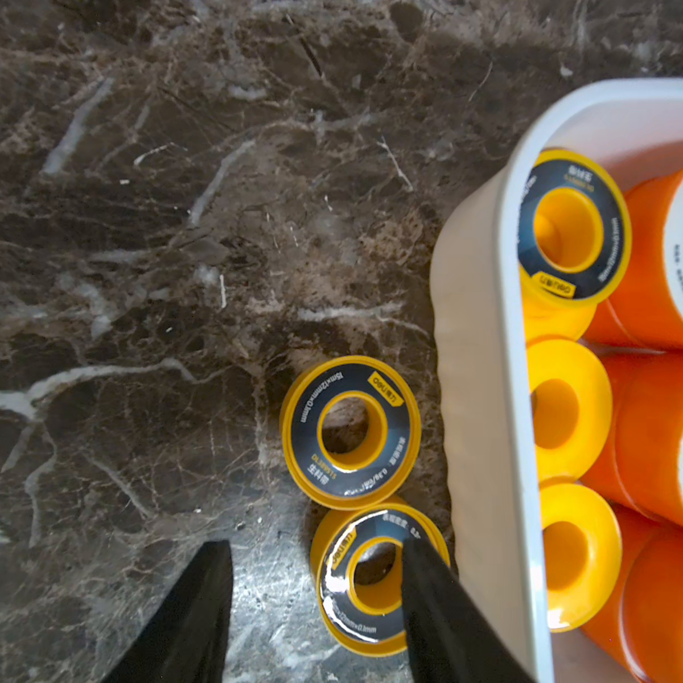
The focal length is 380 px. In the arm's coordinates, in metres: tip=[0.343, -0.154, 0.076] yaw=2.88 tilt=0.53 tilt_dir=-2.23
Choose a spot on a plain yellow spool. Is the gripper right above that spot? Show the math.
Plain yellow spool: pixel (582, 539)
Spot straight below the gripper: (279, 472)
Gap right in the image ≈ 0.124 m
Gap up in the image ≈ -0.027 m
Image right, in the arm's axes = (cos(yaw), sin(yaw)) = (cos(2.88), sin(2.88)) = (-0.966, 0.259)
Image up, in the arm's axes = (-sin(yaw), cos(yaw)) = (-0.259, -0.966)
Move = gap right × image right + gap up × image up = 0.124 × (-0.966, 0.259) + (-0.027) × (-0.259, -0.966) = (-0.113, 0.058) m
New position = tip + move = (0.343, -0.154) + (-0.113, 0.058) = (0.230, -0.096) m
Distance to move = √((-0.113)² + 0.058²) = 0.127 m
Lined up (within 0.02 m)? 0.127 ≥ 0.02, so no
